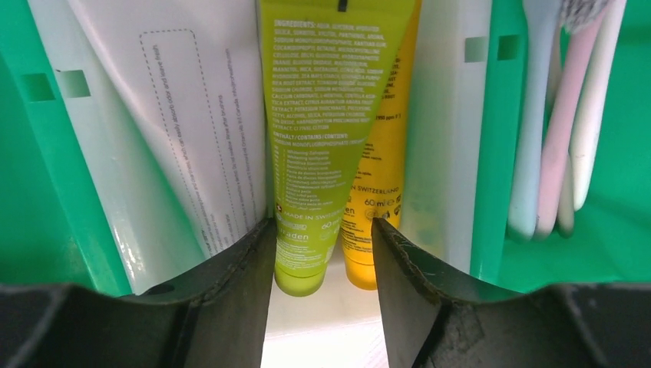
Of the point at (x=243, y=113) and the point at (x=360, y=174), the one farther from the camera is the point at (x=360, y=174).
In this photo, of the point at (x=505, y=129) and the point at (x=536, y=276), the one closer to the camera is the point at (x=505, y=129).
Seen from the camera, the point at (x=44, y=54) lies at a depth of 0.08 m.
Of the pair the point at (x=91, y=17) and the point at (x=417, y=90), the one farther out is the point at (x=417, y=90).
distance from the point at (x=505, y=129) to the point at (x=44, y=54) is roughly 0.13 m
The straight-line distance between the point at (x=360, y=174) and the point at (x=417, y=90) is 0.04 m.
